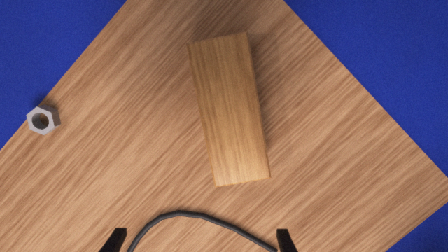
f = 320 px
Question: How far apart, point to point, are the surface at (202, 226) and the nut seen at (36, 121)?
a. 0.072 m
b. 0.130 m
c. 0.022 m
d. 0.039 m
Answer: b

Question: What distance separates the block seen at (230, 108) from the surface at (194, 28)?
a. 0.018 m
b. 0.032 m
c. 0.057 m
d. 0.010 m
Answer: c

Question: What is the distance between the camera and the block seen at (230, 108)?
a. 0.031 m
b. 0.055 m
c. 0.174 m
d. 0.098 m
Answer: c

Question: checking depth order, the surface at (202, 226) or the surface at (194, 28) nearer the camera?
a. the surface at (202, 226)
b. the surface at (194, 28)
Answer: b

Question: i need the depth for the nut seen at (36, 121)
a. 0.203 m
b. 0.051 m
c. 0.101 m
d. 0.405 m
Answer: a

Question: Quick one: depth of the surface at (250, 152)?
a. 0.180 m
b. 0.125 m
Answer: a

